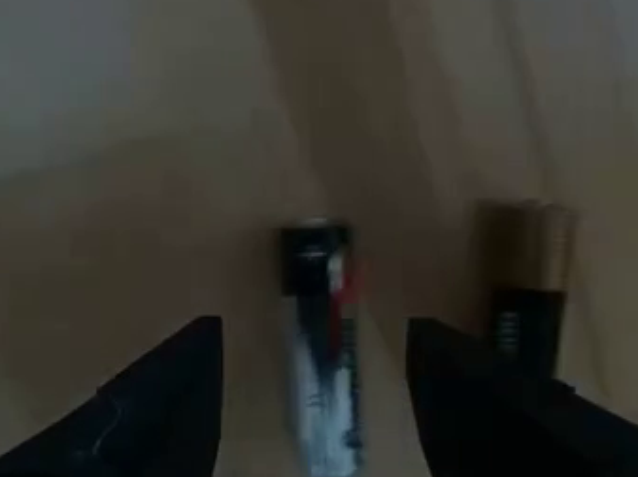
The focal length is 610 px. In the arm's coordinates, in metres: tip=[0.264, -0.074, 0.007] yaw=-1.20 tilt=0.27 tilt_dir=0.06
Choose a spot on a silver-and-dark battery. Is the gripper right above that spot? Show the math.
Silver-and-dark battery: at (321, 349)
Spot straight below the gripper: (307, 328)
Gap right in the picture ≈ 0.003 m
Gap up in the picture ≈ -0.003 m
Picture right, in the arm's axes = (cos(yaw), sin(yaw)) = (cos(-1.20), sin(-1.20)) = (0.362, -0.932)
Picture up, in the arm's axes = (-sin(yaw), cos(yaw)) = (0.932, 0.362)
Move = gap right * picture right + gap up * picture up = 0.003 * (0.362, -0.932) + (-0.003) * (0.932, 0.362) = (-0.002, -0.004) m
New position = tip + move = (0.264, -0.074) + (-0.002, -0.004) = (0.262, -0.078) m
Distance to move = sqrt((-0.002)^2 + (-0.004)^2) = 0.004 m
Lined up (within 0.02 m)? 0.004 < 0.02, so yes
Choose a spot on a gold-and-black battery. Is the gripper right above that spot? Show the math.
Gold-and-black battery: at (521, 304)
Spot straight below the gripper: (307, 328)
Gap right in the picture ≈ 0.044 m
Gap up in the picture ≈ 0.005 m
Picture right, in the arm's axes = (cos(yaw), sin(yaw)) = (cos(-1.20), sin(-1.20)) = (0.362, -0.932)
Picture up, in the arm's axes = (-sin(yaw), cos(yaw)) = (0.932, 0.362)
Move = gap right * picture right + gap up * picture up = 0.044 * (0.362, -0.932) + 0.005 * (0.932, 0.362) = (0.021, -0.039) m
New position = tip + move = (0.264, -0.074) + (0.021, -0.039) = (0.285, -0.113) m
Distance to move = sqrt(0.021^2 + (-0.039)^2) = 0.044 m
Lined up (within 0.02 m)? 0.044 >= 0.02, so no
